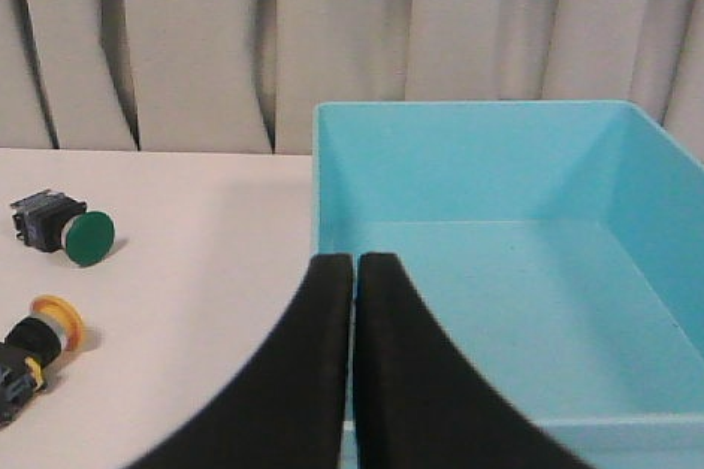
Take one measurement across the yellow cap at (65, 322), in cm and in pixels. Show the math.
Real span ≈ 3.5 cm
Edges: (40, 296), (82, 341)
Span in pixels = √((82 − 40)² + (341 − 296)²) = 62 px
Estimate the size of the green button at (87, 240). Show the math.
Real span ≈ 3.8 cm
Edges: (76, 263), (102, 212)
Span in pixels = √((102 − 76)² + (263 − 212)²) = 57 px
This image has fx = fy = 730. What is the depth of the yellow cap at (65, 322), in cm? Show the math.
Depth = focal length × real span / span in pixels = 730 × 3.5 / 62 = 41.2 cm
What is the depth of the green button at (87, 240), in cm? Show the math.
Depth = focal length × real span / span in pixels = 730 × 3.8 / 57 = 48.7 cm
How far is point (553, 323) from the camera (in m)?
0.472
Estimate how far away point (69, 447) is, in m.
0.377
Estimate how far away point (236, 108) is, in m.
0.670
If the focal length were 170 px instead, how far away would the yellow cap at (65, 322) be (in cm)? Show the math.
Depth = focal length × real span / span in pixels = 170 × 3.5 / 62 = 9.6 cm
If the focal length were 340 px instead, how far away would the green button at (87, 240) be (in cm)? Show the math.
Depth = focal length × real span / span in pixels = 340 × 3.8 / 57 = 22.7 cm
